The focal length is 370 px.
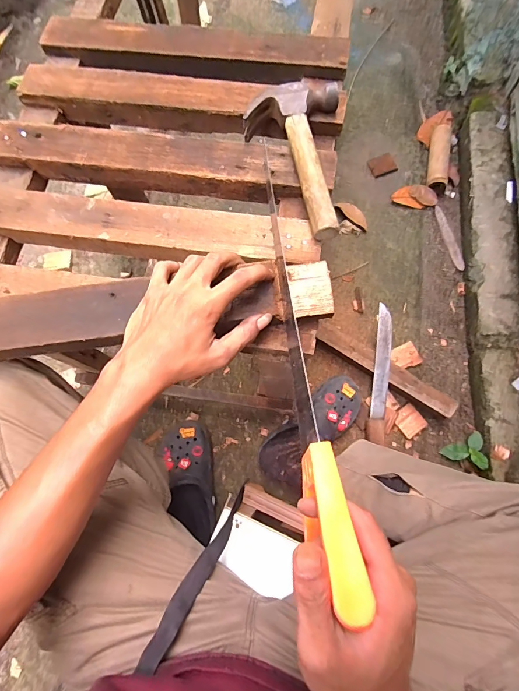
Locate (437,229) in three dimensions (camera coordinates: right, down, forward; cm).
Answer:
(45.2, -29.5, 92.9)

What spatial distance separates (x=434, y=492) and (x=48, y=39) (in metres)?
0.880

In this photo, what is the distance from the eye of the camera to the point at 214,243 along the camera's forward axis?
431 mm

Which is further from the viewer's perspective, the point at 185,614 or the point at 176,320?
the point at 185,614

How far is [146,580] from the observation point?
40.1 cm

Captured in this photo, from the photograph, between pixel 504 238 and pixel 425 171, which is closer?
pixel 504 238

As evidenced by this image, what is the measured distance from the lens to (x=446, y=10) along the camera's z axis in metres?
1.136

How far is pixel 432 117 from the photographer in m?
1.026

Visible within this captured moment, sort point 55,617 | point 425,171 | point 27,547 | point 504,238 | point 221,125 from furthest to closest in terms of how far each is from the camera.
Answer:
1. point 425,171
2. point 504,238
3. point 221,125
4. point 55,617
5. point 27,547

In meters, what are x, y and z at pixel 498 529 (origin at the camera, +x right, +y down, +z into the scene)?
(0.289, 0.223, 0.443)

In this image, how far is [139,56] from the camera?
0.559 metres

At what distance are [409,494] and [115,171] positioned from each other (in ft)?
1.993

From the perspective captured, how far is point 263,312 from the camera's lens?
357mm

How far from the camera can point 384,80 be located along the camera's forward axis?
1070mm

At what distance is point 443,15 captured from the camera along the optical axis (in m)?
1.138

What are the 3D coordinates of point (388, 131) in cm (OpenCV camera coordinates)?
(35.6, -59.4, 101.4)

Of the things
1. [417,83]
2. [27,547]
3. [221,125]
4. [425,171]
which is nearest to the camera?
[27,547]

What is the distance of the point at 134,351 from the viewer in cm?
32.1

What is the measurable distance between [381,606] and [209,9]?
1613 mm

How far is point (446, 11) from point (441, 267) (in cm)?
88.1

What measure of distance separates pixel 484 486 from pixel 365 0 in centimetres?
148.3

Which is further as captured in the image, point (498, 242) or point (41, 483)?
point (498, 242)

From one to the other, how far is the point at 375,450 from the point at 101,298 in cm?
49.1
